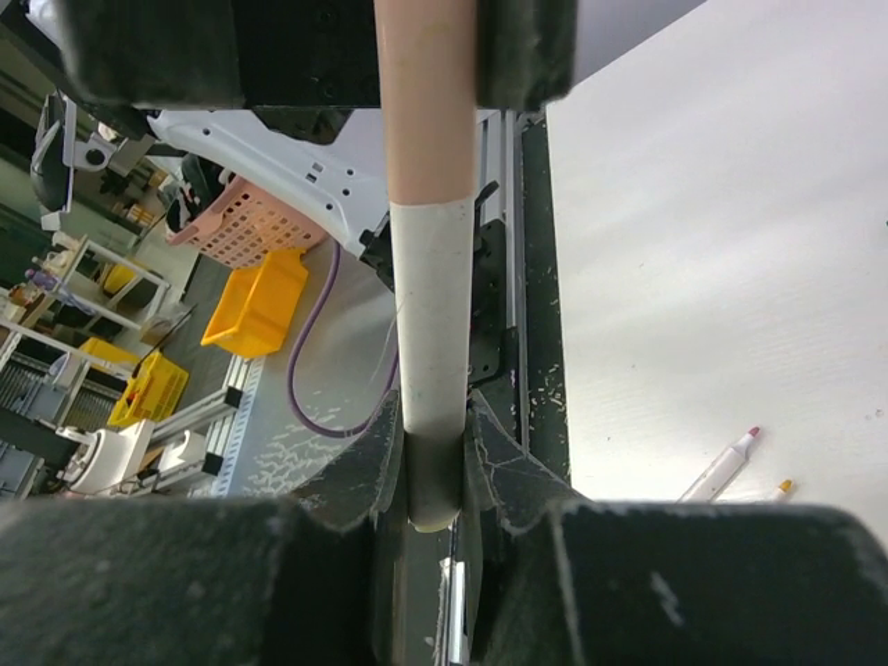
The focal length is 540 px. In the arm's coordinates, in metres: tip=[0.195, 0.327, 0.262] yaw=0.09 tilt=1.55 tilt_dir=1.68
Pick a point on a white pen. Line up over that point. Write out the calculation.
White pen: at (731, 458)
Spot straight below the gripper: (720, 571)
Offset right in the picture ~ 0.026 m
Offset up in the picture ~ 0.059 m
Picture right, in the arm's axes = (cos(yaw), sin(yaw)) = (cos(0.09), sin(0.09)) = (0.996, 0.090)
Picture up, in the arm's axes = (-sin(yaw), cos(yaw)) = (-0.090, 0.996)
Move = offset right * picture right + offset up * picture up = 0.026 * (0.996, 0.090) + 0.059 * (-0.090, 0.996) = (0.021, 0.061) m
New position = tip + move = (0.195, 0.327) + (0.021, 0.061) = (0.216, 0.388) m
Length of the move = sqrt(0.021**2 + 0.061**2) = 0.065 m
Lined up already (within 0.02 m)? 0.065 >= 0.02, so no
